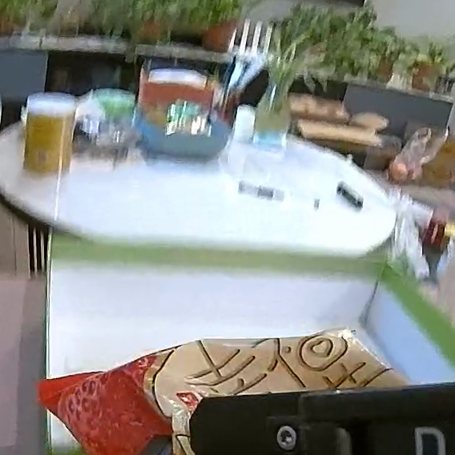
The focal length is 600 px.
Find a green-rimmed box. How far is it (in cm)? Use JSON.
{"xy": [121, 304], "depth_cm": 45.3}
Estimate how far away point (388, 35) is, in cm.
270.7
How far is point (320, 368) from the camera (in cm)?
16.9
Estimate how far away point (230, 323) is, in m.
0.491
